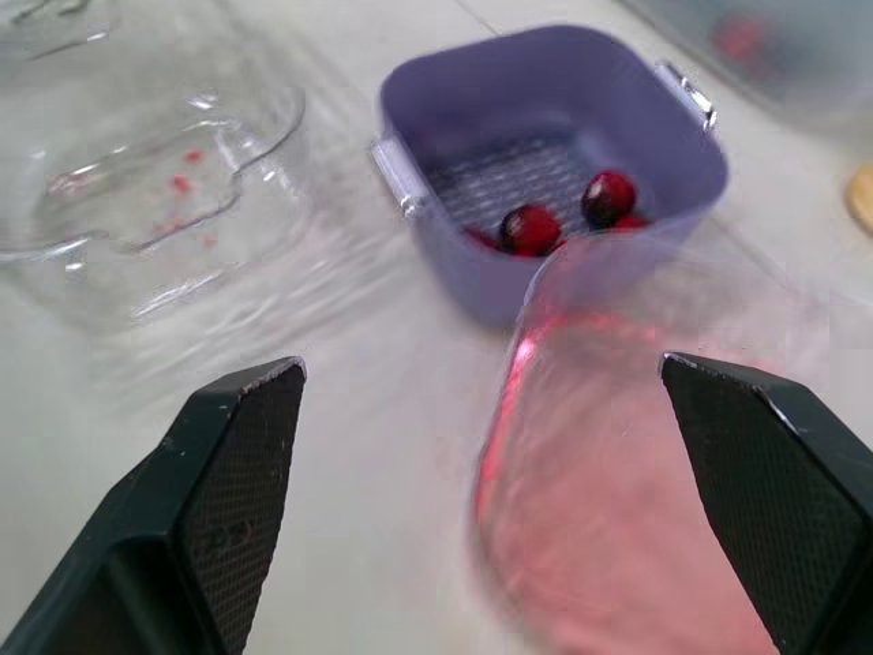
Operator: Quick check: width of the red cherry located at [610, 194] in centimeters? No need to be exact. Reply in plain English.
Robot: Roughly 3 centimetres.
